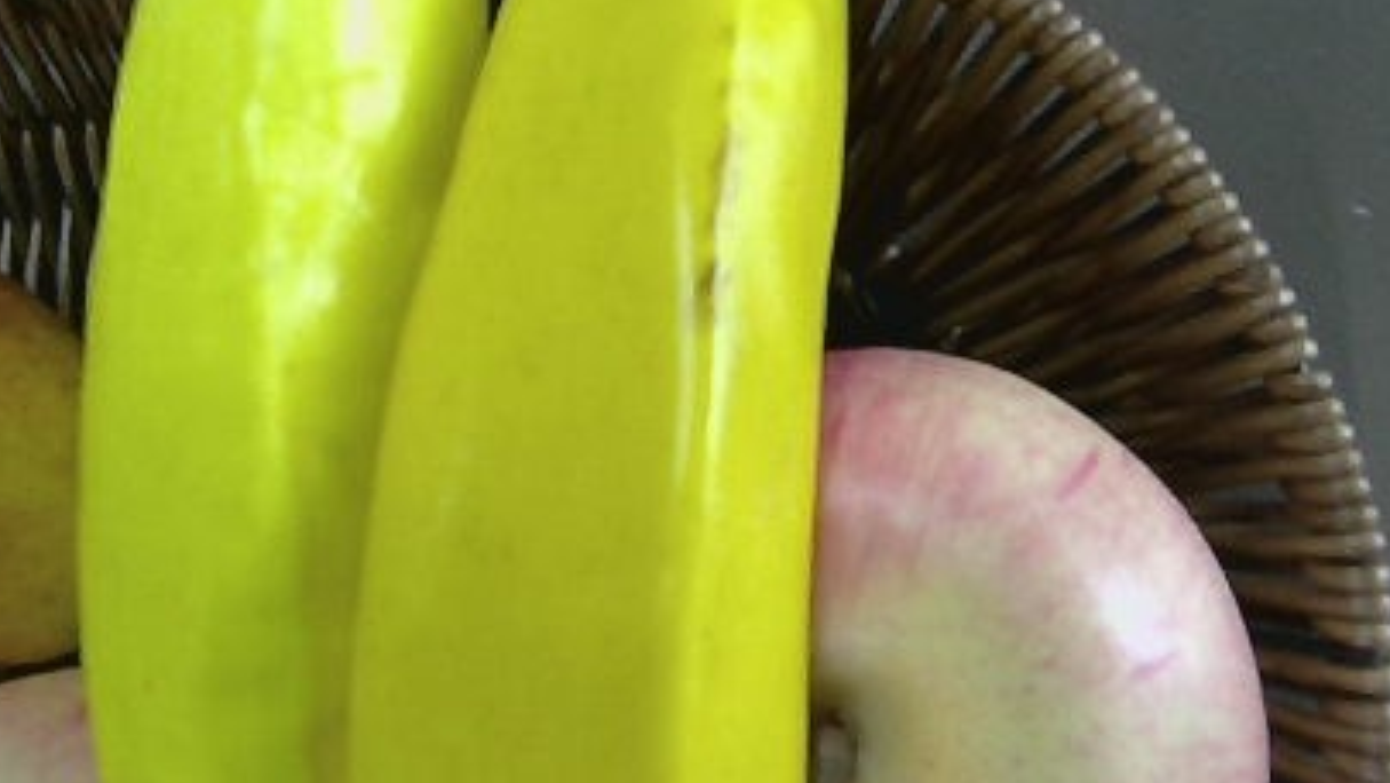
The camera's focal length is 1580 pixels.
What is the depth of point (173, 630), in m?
0.16
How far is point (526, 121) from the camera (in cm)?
15.5
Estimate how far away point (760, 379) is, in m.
0.14
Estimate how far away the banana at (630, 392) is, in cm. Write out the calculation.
Actual span ≈ 4.1 cm
Endpoints: (392, 380), (817, 402)
Span in pixels = √((817 - 392)² + (402 - 380)²) = 426 px
Distance = focal length · actual span / span in pixels = 1580 · 4.1 / 426 = 15.2 cm
